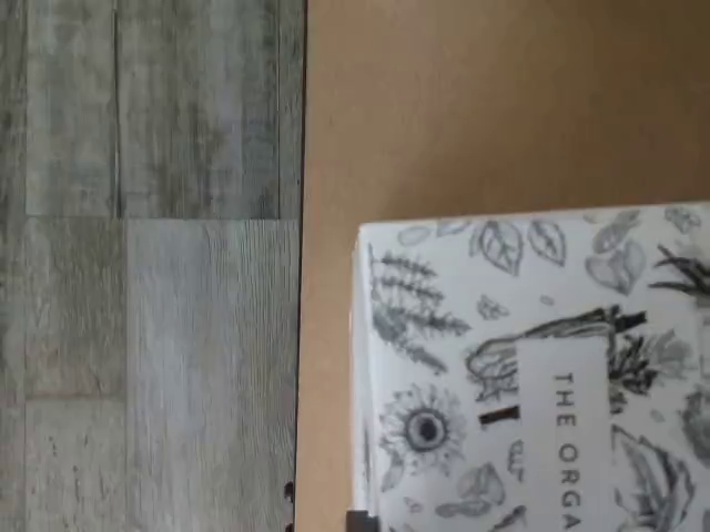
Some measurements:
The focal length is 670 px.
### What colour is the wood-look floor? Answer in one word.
Grey

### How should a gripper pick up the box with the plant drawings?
Grip it gently by its opposite sides so that it isn't crushed.

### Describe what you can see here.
A white box printed with grey drawings of leaves and flowers sits on a brown surface, with grey wood-look flooring to the left.

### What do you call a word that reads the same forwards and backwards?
It is called a palindrome.

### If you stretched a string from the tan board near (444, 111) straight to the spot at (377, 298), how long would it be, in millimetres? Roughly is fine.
Approx. 201 mm.

